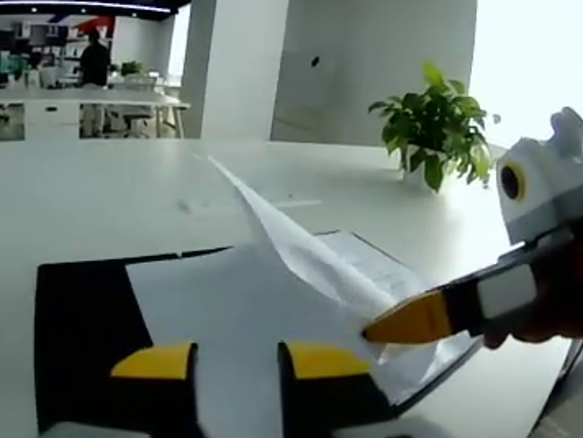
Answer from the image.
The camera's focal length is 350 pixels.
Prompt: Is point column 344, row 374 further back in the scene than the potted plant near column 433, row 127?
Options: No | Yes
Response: No

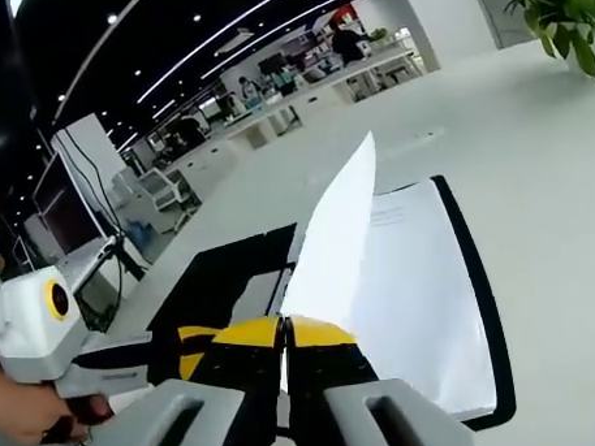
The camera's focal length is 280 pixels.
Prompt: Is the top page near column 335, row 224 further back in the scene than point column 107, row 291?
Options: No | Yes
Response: No

